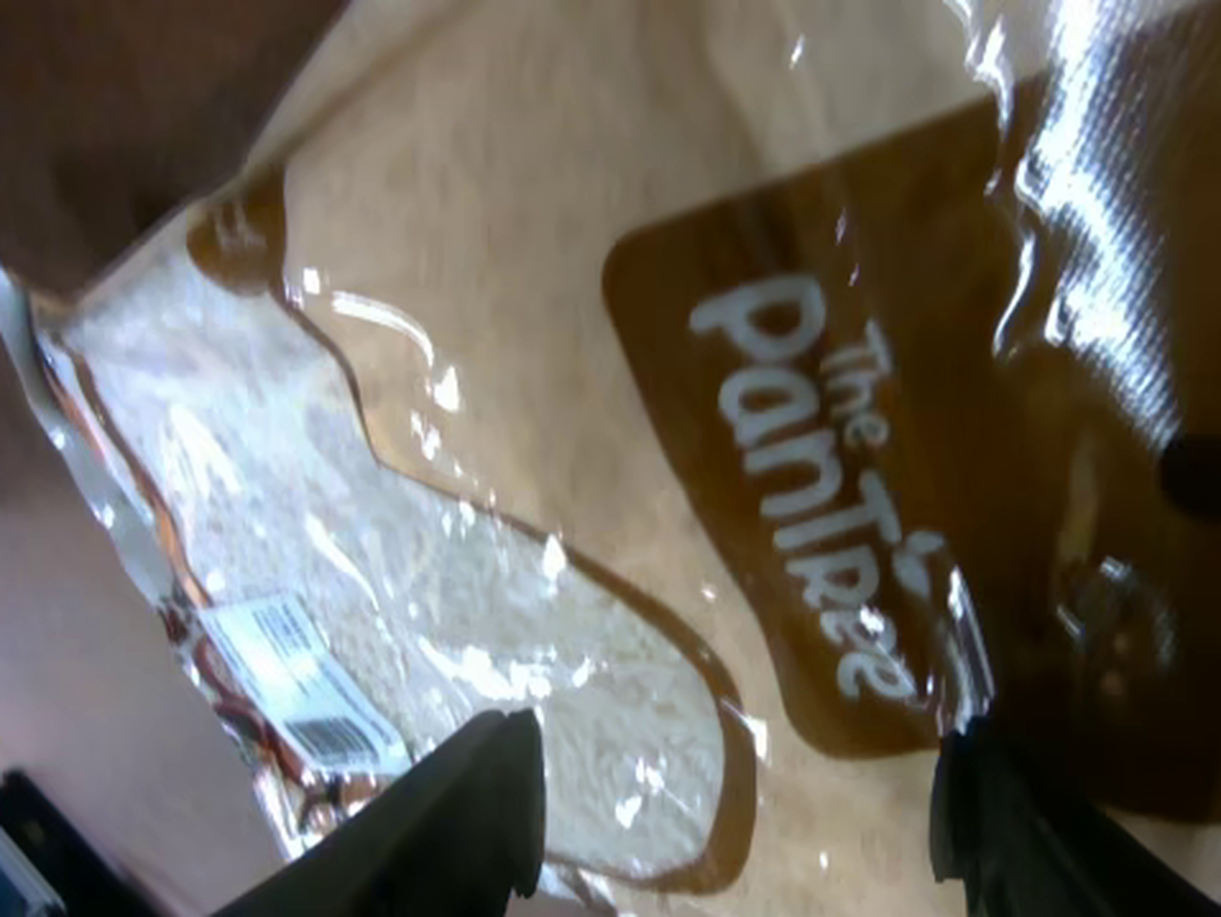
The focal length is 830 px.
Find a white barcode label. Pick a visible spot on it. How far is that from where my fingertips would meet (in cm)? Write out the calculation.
Where the fingertips would meet: pixel (728, 761), depth ≈ 9.5 cm
White barcode label: pixel (305, 690), depth ≈ 17.1 cm
Ahead = object depth − fingertip depth = 17.1 − 9.5 = 7.6 cm
Right of the fingertips ≈ -8.8 cm
Down from the fingertips ≈ 1.4 cm
Distance = √(ahead² + right² + down²) = √(7.6² + (-8.8)² + 1.4²) = 11.7 cm
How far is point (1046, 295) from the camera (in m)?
0.07
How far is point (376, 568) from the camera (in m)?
0.13
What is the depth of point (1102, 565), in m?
0.08
